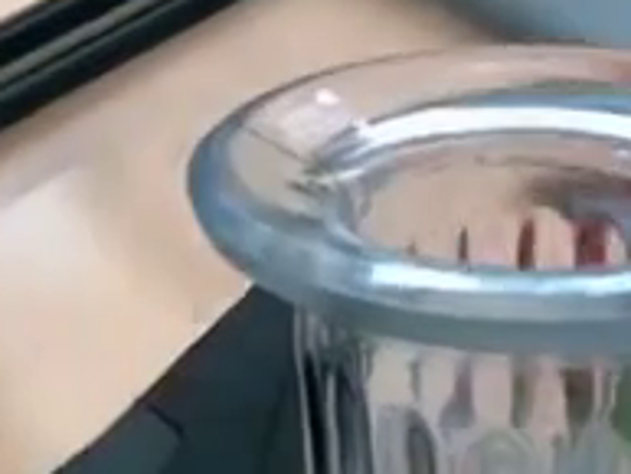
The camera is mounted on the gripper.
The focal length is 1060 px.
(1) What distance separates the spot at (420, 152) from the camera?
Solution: Approximately 10.5 centimetres.
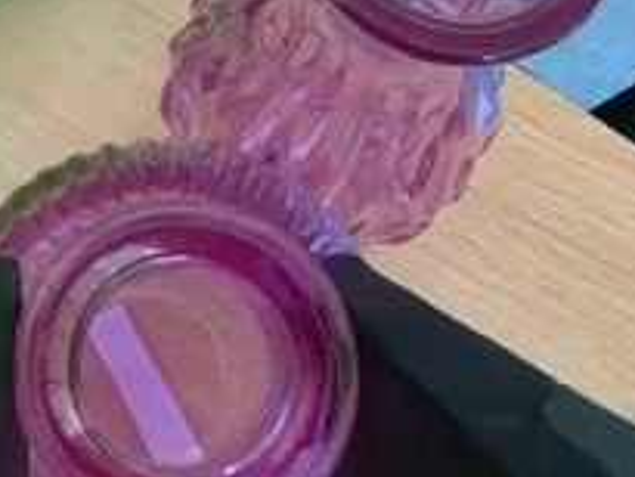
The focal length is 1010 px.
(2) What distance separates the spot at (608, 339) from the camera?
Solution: Approximately 23.6 centimetres.
